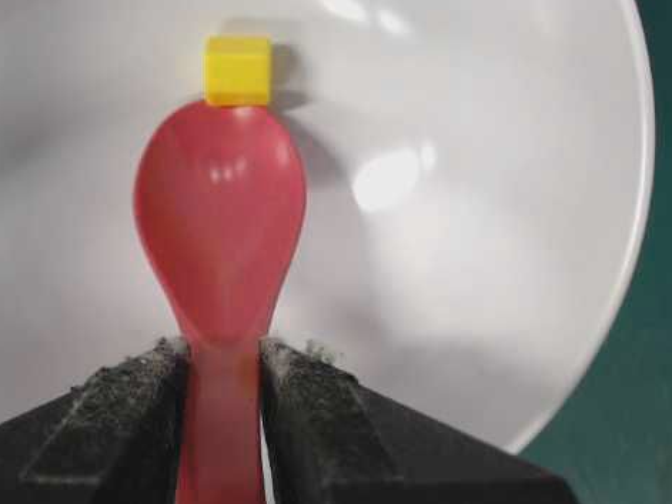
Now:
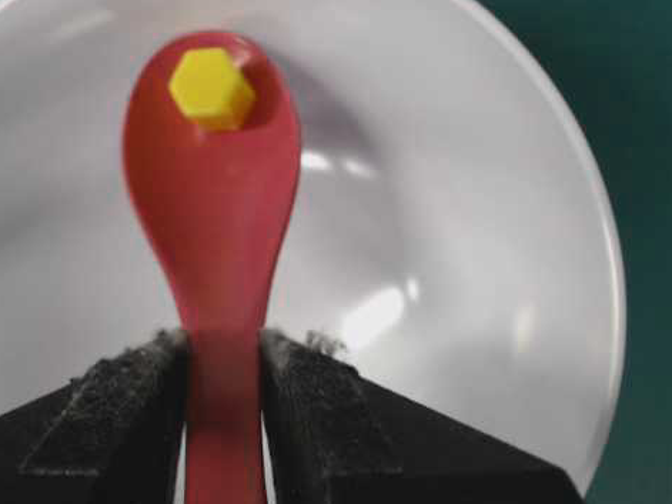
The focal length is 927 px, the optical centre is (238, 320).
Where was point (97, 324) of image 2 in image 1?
[84, 132]
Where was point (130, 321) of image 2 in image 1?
[119, 132]
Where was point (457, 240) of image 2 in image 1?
[480, 84]
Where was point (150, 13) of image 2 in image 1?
out of view
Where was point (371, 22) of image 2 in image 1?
out of view
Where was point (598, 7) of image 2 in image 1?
out of view
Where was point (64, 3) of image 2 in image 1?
out of view
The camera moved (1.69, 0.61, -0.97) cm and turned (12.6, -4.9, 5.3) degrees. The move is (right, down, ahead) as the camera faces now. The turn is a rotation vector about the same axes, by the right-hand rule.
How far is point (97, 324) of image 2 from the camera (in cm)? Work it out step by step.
In image 1: (84, 132)
Lens distortion: small
With the camera's turn undone = (84, 132) rotated by (-12.6, 4.9, -5.3) degrees = (160, 350)
Parallax in x = 160 − 97 = 63 px
Pixels from centre = 160 − 238 = -78 px
Depth = (focal length × move right − pixels from centre × move ahead) / parallax = (927 × 1.69 − (-78) × (-0.97)) / 63 = (1566.63 − 75.66) / 63 = 1490.97 / 63 = 23.7 cm
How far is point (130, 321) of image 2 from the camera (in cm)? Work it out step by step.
In image 1: (119, 132)
Lens distortion: small
With the camera's turn undone = (119, 132) rotated by (-12.6, 4.9, -5.3) degrees = (193, 347)
Parallax in x = 193 − 130 = 63 px
Pixels from centre = 193 − 238 = -45 px
Depth = (focal length × move right − pixels from centre × move ahead) / parallax = (927 × 1.69 − (-45) × (-0.97)) / 63 = (1566.63 − 43.65) / 63 = 1522.98 / 63 = 24.2 cm
